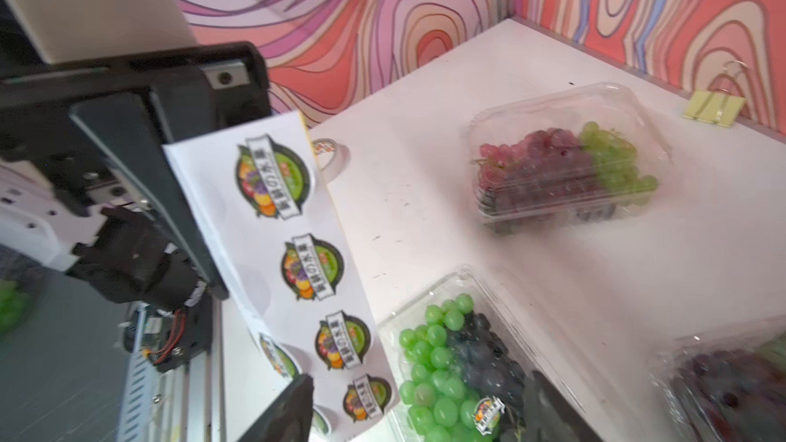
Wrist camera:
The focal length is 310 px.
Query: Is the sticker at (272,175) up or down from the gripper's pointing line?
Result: up
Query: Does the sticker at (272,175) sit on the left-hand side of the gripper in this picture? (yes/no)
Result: yes
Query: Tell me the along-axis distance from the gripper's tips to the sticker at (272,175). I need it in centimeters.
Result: 1.6 centimeters
